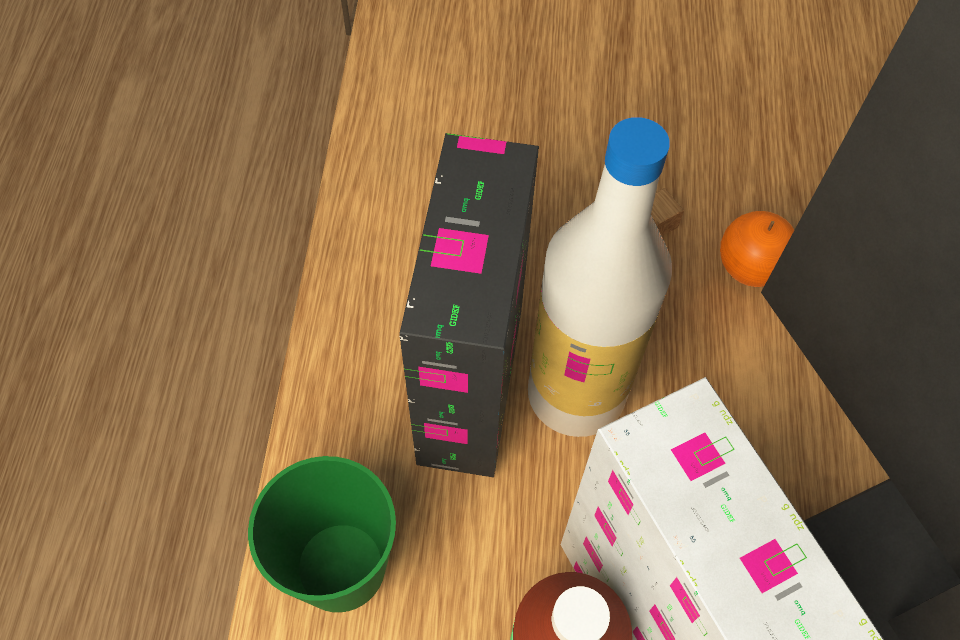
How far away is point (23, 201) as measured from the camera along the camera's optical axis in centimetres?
172.7

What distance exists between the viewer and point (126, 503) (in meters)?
1.47

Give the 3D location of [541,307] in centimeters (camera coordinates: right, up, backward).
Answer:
(3.9, 0.8, -61.3)

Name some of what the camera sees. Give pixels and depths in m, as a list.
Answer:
- bottle (602, 290): 0.548 m
- box (467, 302): 0.535 m

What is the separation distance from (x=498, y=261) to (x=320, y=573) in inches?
10.64

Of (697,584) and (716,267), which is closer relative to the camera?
(697,584)

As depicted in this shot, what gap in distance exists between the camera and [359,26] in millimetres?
919

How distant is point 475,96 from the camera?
880mm

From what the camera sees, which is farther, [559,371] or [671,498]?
[559,371]

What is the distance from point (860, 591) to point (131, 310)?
1300 mm

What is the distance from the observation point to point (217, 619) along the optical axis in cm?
138.7

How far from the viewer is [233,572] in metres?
1.42

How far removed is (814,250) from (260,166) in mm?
1333

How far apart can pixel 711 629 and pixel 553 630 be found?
0.10 m

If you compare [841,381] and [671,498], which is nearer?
[671,498]

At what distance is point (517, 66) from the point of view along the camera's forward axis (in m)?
0.90

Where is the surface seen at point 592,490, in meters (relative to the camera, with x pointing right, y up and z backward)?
(0.064, -0.097, -0.548)

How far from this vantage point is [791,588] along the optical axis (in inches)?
17.85
